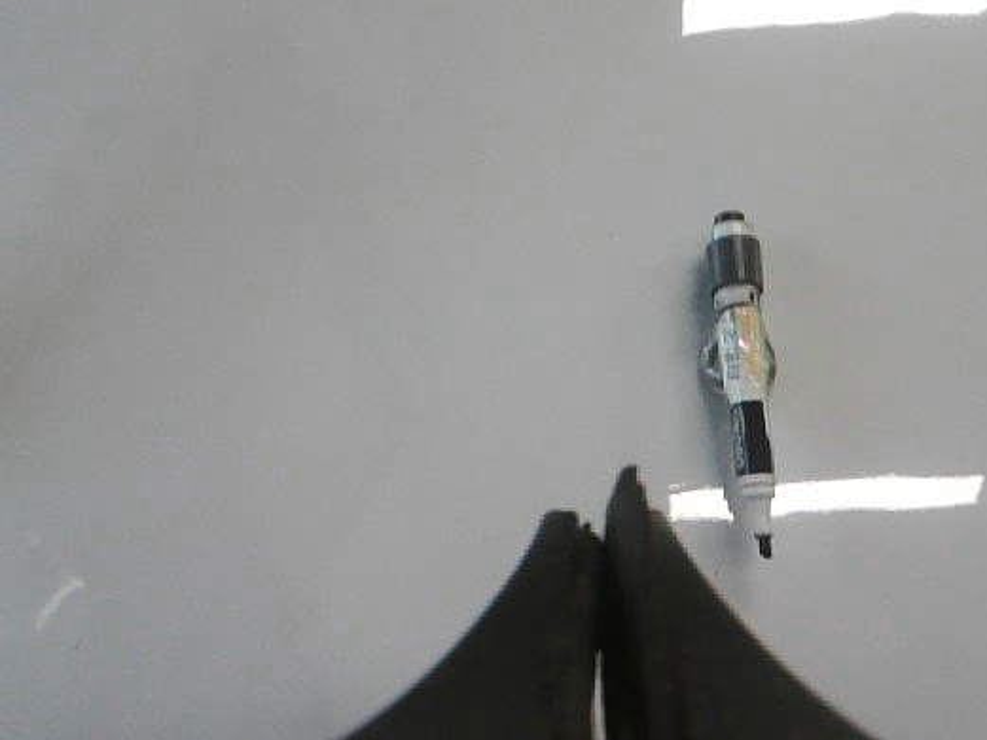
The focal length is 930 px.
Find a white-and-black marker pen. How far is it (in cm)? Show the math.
Pixel: (739, 354)
Edge pixels: (719, 215), (764, 554)
Size in the image = √((764 − 719)² + (554 − 215)²) = 342 px
Actual size ≈ 13.6 cm
Depth = focal length × actual size ÷ size in the image = 930 × 13.6 ÷ 342 = 37.0 cm
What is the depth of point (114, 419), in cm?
38.7
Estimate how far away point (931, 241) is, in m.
0.398
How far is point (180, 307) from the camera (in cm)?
39.7
